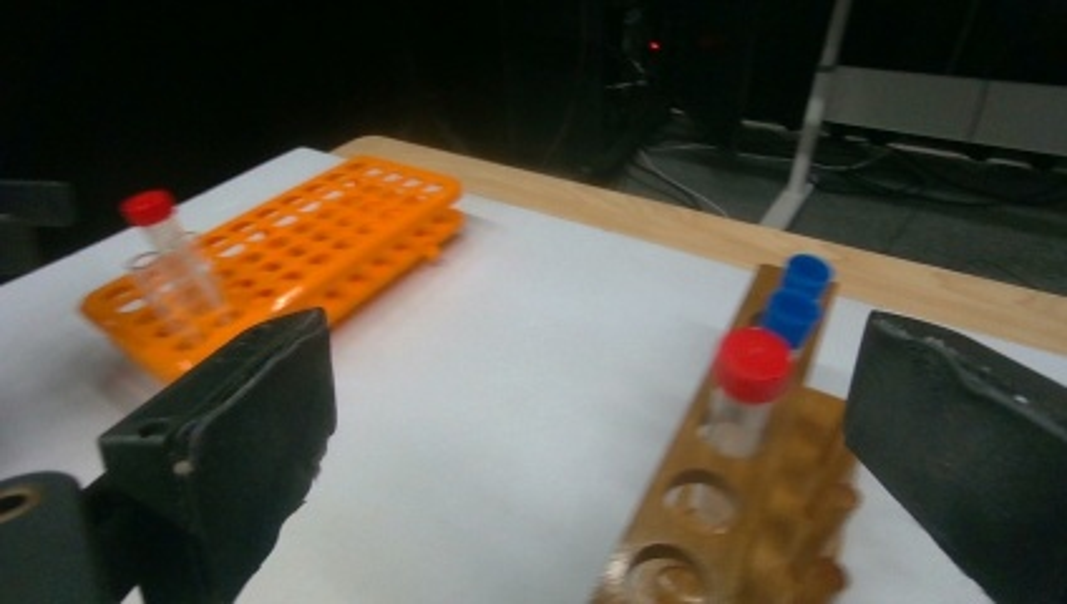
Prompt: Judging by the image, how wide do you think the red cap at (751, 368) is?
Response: 0.8in.

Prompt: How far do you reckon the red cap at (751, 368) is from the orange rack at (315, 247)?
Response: 12.1in.

